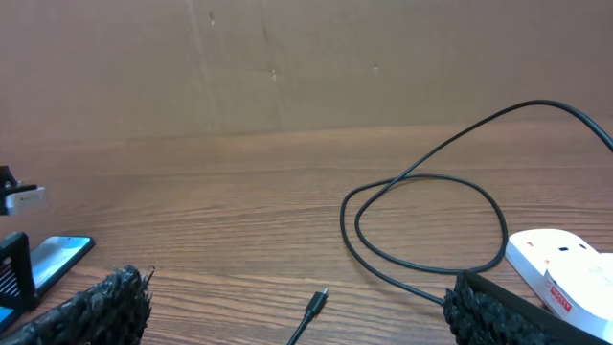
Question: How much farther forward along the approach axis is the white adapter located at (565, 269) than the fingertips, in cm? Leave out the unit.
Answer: 11.8

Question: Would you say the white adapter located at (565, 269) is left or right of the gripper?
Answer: right

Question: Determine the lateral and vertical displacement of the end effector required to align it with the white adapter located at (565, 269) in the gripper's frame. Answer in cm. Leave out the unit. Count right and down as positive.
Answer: (20.6, 10.0)

